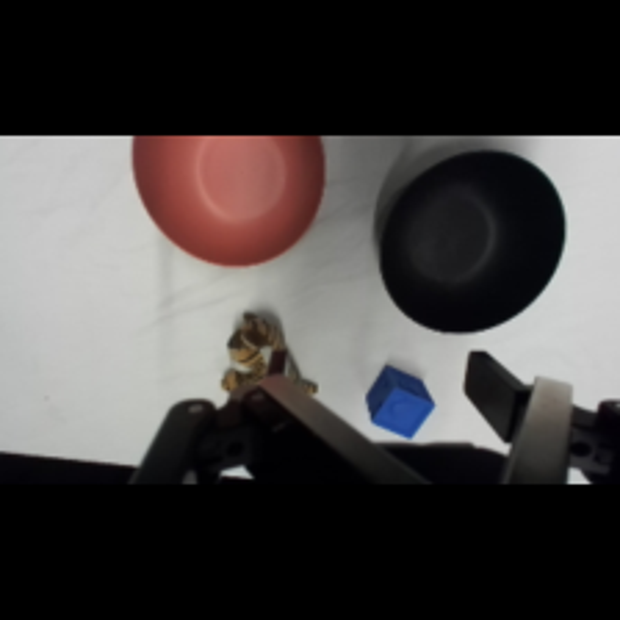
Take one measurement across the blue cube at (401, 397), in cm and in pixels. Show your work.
True span ≈ 7.2 cm
Edge pixels: (387, 427), (413, 375)
Apparent span = √((413 - 387)² + (427 - 375)²) = 58 px
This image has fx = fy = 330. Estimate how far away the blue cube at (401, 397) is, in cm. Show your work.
Depth = focal length × true span / apparent span = 330 × 7.2 / 58 = 41.0 cm
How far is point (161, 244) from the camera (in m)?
0.382
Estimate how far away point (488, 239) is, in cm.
37.4
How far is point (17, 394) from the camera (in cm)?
44.7
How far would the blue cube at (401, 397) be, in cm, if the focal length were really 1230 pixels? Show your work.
Depth = focal length × true span / apparent span = 1230 × 7.2 / 58 = 152.7 cm
